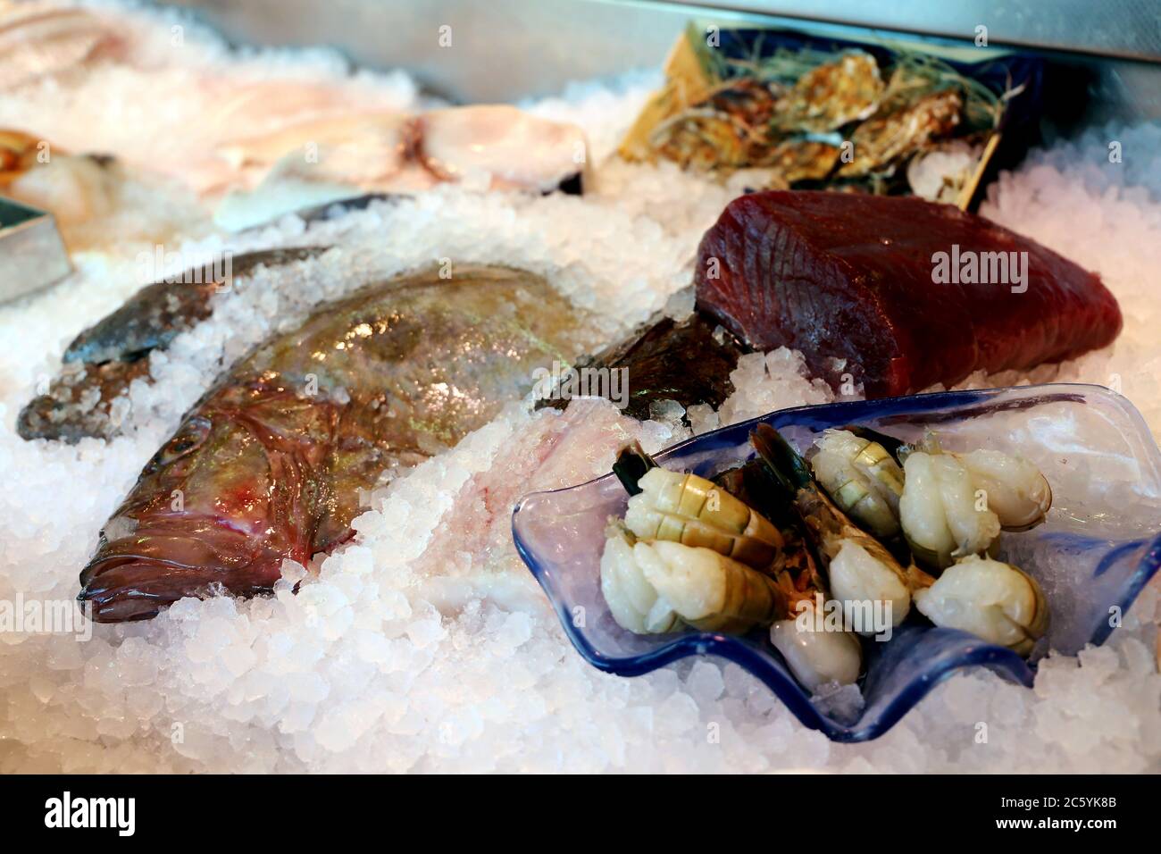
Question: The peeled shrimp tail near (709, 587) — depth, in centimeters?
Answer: I'd estimate 57.6 cm.

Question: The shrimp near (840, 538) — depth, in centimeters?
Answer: I'd estimate 61.5 cm.

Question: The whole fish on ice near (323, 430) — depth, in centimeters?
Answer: I'd estimate 80.0 cm.

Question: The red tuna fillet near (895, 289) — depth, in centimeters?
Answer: I'd estimate 78.8 cm.

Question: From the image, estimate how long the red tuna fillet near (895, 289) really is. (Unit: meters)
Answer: Probably 0.271 m.

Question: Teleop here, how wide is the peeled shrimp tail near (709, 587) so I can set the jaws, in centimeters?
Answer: 3.5 cm wide.

